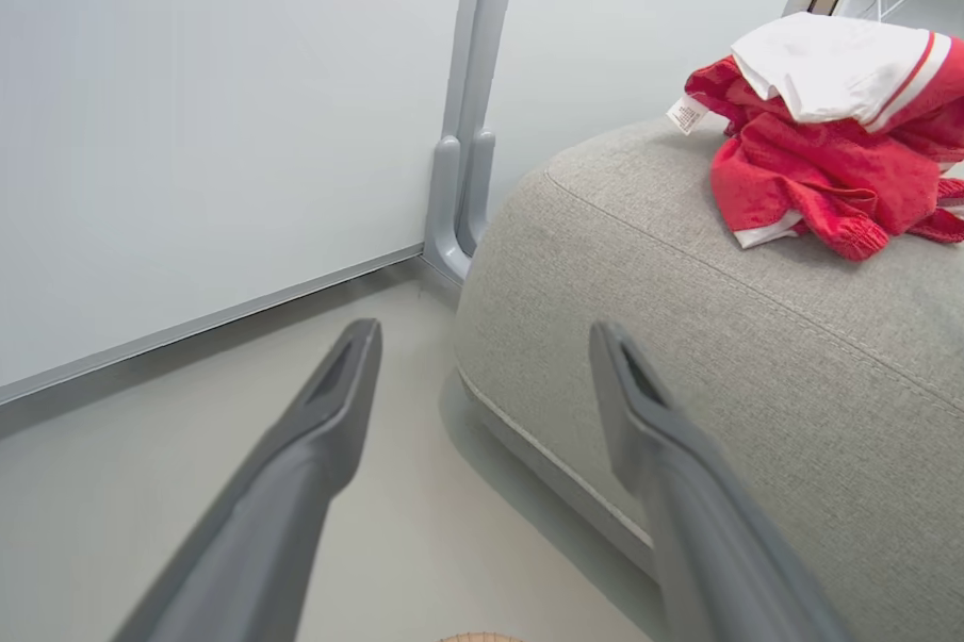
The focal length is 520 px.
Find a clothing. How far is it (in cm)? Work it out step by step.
Pixel: (832, 144)
Edge pixels: (829, 247), (855, 19)
Span in pixels = sqrt((855 - 829)**2 + (247 - 19)**2) = 229 px
Physical span ~ 14.4 cm
Depth = focal length * physical span / span in pixels = 520 * 14.4 / 229 = 32.7 cm
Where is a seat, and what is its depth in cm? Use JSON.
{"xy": [853, 368], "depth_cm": 29.1}
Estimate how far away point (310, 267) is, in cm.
63.9
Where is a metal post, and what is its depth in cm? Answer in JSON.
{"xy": [471, 103], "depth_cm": 67.8}
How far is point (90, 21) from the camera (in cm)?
36.1
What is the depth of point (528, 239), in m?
0.41
